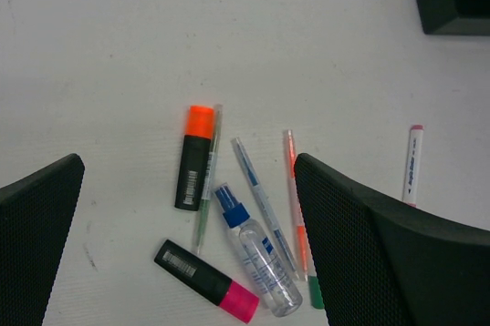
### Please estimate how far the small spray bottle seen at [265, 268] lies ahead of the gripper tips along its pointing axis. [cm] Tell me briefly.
3.3 centimeters or so.

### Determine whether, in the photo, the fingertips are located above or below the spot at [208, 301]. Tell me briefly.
The fingertips appear above the spot at [208, 301] in the photo.

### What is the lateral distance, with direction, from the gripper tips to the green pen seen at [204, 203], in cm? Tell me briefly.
From here, 1.0 centimeters to the right.

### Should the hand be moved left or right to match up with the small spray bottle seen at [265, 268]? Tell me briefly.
The small spray bottle seen at [265, 268]? right.

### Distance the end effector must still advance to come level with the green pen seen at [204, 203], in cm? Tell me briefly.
9.0 centimeters ahead.

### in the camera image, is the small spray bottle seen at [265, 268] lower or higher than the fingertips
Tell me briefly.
In the camera image, the small spray bottle seen at [265, 268] appears lower than the fingertips.

